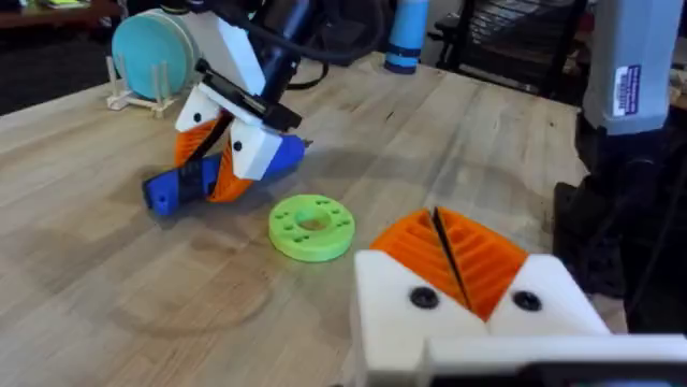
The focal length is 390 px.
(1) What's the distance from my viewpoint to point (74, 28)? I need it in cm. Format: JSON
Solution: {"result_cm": 297.7}
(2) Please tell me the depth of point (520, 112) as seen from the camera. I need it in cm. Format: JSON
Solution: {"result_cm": 78.3}
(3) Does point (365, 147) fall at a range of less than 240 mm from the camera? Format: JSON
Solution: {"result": false}
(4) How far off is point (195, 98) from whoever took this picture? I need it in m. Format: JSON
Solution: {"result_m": 0.410}
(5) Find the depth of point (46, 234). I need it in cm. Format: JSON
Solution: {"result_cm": 36.6}
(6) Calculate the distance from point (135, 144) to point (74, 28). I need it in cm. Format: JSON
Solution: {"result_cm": 327.1}
